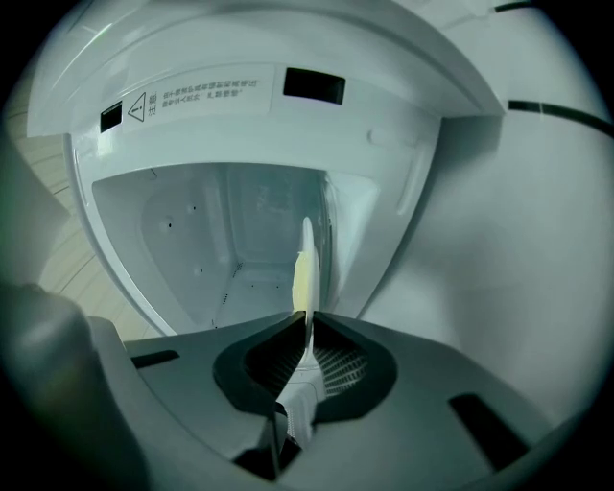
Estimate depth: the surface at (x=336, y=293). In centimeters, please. roughly 11.0 cm
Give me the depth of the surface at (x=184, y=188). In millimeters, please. roughly 175 mm
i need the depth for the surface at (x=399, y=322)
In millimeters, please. roughly 104 mm
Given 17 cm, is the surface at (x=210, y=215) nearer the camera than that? no
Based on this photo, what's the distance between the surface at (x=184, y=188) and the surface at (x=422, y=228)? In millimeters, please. roughly 290 mm
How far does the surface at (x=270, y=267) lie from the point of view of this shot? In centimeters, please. roughly 39.9 cm
